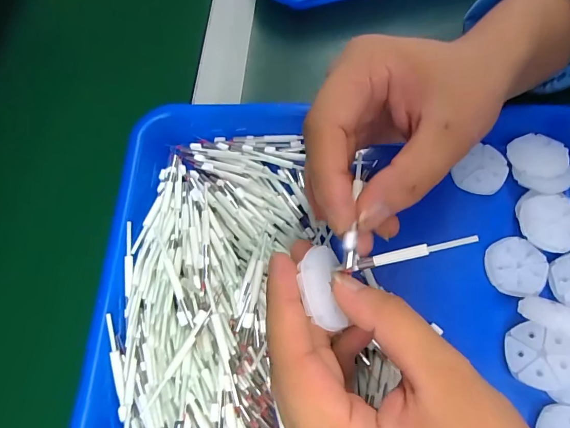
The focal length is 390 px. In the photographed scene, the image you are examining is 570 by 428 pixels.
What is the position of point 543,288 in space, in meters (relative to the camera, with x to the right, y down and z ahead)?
(0.163, 0.047, 0.238)

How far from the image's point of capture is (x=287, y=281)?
0.166 meters

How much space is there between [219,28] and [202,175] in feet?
1.258

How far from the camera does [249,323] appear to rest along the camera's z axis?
213 mm

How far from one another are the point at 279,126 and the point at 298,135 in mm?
15

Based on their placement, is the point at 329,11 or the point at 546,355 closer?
the point at 546,355

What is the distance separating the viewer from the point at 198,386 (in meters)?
0.213

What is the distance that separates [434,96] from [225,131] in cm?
16.0

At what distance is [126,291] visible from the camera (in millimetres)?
241

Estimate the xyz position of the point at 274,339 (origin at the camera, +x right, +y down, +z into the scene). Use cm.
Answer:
(-0.4, 4.8, 14.9)

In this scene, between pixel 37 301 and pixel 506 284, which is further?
pixel 37 301

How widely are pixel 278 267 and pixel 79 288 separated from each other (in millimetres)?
771

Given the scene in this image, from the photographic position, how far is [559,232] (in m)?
0.241

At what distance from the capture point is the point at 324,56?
33.8cm

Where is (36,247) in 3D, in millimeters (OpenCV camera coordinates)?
(-487, 65, 777)

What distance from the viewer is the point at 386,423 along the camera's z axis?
0.136 m

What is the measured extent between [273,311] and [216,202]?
0.389 feet

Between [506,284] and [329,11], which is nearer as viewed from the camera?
[506,284]

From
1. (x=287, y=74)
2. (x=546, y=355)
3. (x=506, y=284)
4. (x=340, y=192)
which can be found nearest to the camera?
(x=340, y=192)

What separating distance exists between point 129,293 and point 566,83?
0.327m

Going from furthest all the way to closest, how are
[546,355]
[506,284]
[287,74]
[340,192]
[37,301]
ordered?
[37,301] → [287,74] → [506,284] → [546,355] → [340,192]

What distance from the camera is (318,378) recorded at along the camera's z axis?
0.461ft

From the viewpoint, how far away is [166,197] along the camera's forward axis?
0.879ft
